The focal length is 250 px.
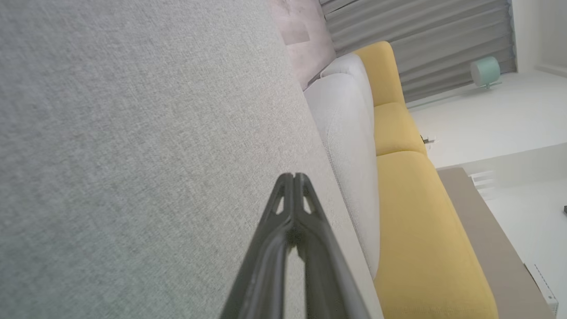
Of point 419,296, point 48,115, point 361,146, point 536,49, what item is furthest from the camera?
point 536,49

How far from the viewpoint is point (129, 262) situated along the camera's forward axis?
0.121 meters

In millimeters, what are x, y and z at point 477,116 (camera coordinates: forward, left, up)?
(2342, -1872, 415)

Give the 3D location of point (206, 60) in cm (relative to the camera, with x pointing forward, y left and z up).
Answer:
(20.3, 6.1, 7.9)

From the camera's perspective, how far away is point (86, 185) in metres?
0.113

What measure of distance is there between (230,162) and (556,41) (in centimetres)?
409.5

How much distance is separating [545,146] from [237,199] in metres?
2.275

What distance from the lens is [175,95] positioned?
0.544 ft

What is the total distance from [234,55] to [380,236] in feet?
3.293

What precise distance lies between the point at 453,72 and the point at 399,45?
811 millimetres

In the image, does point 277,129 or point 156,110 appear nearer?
point 156,110

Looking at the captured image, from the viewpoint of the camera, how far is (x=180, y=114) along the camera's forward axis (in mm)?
166

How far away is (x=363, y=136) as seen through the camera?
105.9cm

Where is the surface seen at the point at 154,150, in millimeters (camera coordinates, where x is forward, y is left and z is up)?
(144, 72, 5)

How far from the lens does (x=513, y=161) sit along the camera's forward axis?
1677 mm

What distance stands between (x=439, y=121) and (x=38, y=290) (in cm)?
307.4

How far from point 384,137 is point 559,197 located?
1182 millimetres

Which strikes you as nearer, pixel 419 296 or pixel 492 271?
pixel 419 296

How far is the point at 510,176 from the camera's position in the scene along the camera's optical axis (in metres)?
1.721

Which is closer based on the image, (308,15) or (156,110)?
(156,110)

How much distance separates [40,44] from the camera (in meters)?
0.109

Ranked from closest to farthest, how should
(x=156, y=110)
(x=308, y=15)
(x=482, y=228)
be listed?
1. (x=156, y=110)
2. (x=482, y=228)
3. (x=308, y=15)

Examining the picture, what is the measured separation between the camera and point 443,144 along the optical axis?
2.153 metres
